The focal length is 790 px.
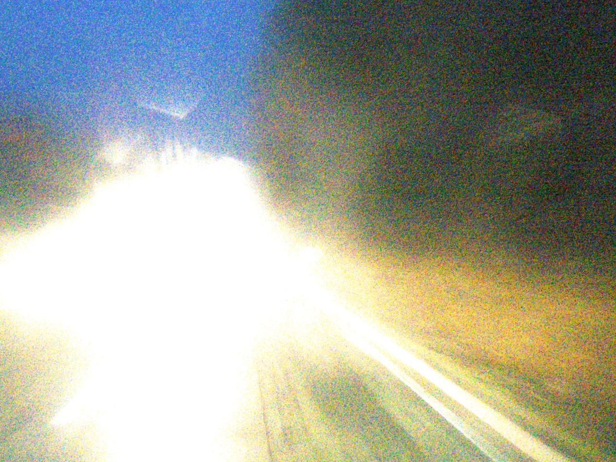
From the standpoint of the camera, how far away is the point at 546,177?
17.3m

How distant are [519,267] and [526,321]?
3340mm

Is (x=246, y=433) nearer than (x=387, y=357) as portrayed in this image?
Yes

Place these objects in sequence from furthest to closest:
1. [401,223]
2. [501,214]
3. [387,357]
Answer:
[401,223], [501,214], [387,357]

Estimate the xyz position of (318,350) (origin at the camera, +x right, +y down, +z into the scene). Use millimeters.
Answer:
(158, 1734, 11993)

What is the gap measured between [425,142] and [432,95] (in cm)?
194

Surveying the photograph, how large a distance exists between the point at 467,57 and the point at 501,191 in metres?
3.94

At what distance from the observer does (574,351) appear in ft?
31.4

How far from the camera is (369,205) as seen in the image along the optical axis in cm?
4000

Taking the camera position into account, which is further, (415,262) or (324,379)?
(415,262)

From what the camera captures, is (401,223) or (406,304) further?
(401,223)

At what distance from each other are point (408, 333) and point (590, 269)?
10.4 ft

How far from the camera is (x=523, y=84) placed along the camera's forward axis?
19456 mm

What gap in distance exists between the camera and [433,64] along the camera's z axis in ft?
73.5

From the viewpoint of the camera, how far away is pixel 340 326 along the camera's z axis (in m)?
14.9

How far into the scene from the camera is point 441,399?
794 centimetres

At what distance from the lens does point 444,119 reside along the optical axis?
25.4m

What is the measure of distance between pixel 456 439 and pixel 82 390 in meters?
3.81

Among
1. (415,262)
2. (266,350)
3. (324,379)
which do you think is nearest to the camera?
(324,379)

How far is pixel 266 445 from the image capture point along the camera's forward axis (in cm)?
636

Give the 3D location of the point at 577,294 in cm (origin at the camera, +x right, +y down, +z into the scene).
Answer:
(375, 84, 1126)

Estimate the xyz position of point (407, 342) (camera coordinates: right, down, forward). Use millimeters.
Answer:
(1442, 1544, 11509)

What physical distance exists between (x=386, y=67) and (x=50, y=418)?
987 inches
